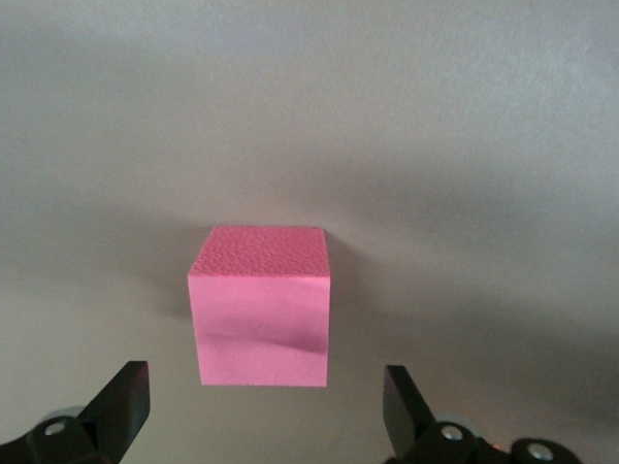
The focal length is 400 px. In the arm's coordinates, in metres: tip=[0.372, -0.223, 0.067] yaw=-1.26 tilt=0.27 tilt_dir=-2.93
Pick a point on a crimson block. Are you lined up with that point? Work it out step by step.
Crimson block: at (260, 306)
Spot straight below the gripper: (270, 357)
Error right in the image ≈ -0.003 m
Error up in the image ≈ 0.026 m
Image right, in the arm's axes = (cos(yaw), sin(yaw)) = (cos(-1.26), sin(-1.26)) = (0.306, -0.952)
Image up, in the arm's axes = (-sin(yaw), cos(yaw)) = (0.952, 0.306)
Move = error right × image right + error up × image up = -0.003 × (0.306, -0.952) + 0.026 × (0.952, 0.306) = (0.024, 0.011) m
New position = tip + move = (0.372, -0.223) + (0.024, 0.011) = (0.396, -0.212) m
Distance to move = √(0.024² + 0.011²) = 0.026 m
Lined up (within 0.02 m)? 0.026 ≥ 0.02, so no
